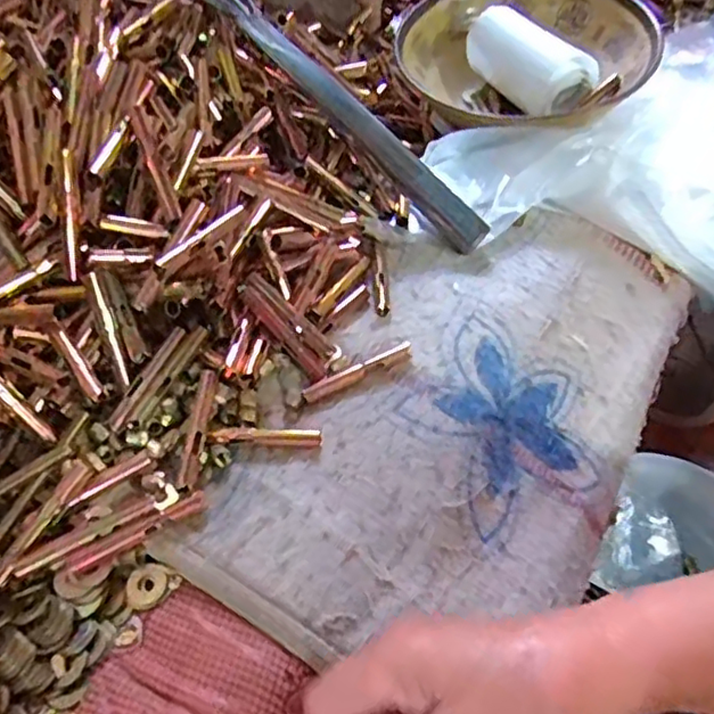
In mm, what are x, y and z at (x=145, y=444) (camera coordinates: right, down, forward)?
(-110, 46, 350)

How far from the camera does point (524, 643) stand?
23.9 cm

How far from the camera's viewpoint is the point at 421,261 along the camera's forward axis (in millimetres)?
447

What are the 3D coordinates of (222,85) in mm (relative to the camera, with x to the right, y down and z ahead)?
(-88, -176, 444)

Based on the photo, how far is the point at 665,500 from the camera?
0.74 meters

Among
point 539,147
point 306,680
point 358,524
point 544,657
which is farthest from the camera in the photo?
point 539,147

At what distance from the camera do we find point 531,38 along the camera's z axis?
1.697 feet

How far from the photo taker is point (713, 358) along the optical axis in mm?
863

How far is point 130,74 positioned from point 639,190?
0.35 m

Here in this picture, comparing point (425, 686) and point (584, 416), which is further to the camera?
point (584, 416)

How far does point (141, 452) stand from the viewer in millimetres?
351

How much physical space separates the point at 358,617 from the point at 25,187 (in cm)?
28.3

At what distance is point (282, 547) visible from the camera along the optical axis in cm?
31.9

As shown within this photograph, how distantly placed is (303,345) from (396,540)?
12.2 centimetres

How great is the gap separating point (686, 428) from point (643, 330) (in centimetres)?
62.5

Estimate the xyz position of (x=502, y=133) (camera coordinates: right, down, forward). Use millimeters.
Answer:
(100, -152, 464)

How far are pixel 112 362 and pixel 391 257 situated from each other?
187 mm

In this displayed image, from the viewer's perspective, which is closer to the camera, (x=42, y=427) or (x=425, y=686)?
(x=425, y=686)

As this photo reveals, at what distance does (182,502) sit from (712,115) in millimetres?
498

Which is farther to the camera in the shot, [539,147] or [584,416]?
[539,147]

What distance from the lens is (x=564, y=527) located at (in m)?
0.36

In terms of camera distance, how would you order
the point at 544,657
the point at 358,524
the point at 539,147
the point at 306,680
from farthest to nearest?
the point at 539,147, the point at 358,524, the point at 306,680, the point at 544,657

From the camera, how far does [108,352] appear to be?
0.36 meters
